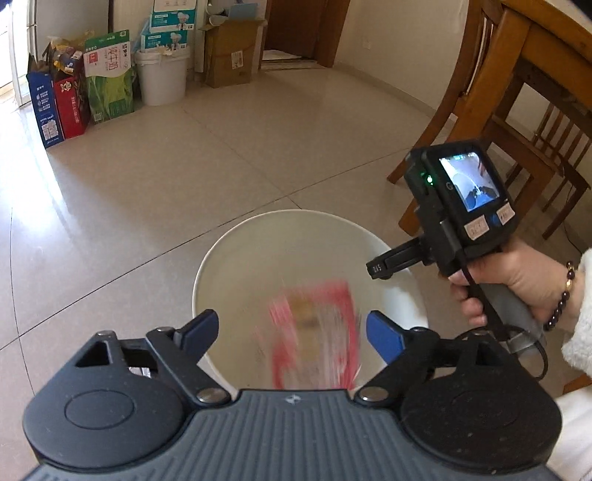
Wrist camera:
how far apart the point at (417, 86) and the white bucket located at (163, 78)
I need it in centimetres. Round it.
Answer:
Around 200 centimetres.
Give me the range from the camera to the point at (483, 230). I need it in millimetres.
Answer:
Somewhere near 162 millimetres.
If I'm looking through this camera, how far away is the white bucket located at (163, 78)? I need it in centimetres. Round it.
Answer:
102 centimetres, roughly.
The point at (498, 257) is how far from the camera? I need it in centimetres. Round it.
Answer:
I'd estimate 17 centimetres.
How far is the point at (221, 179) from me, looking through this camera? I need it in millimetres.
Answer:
Roughly 759 millimetres from the viewpoint.
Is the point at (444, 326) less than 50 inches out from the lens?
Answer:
yes
